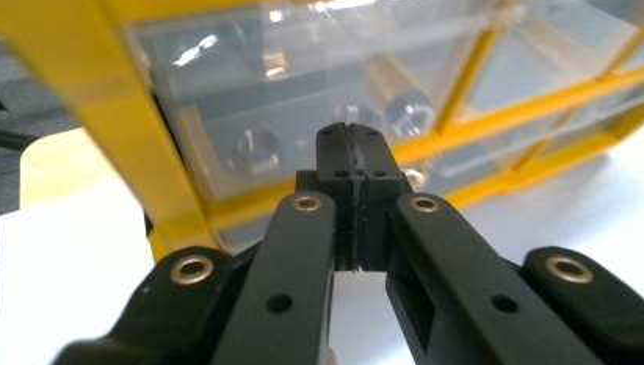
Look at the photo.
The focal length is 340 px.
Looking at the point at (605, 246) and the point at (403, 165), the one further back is the point at (605, 246).
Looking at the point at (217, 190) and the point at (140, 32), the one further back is the point at (217, 190).
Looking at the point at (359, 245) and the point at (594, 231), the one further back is the point at (594, 231).
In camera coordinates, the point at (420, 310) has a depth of 77 mm.
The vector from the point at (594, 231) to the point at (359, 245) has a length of 293 mm.
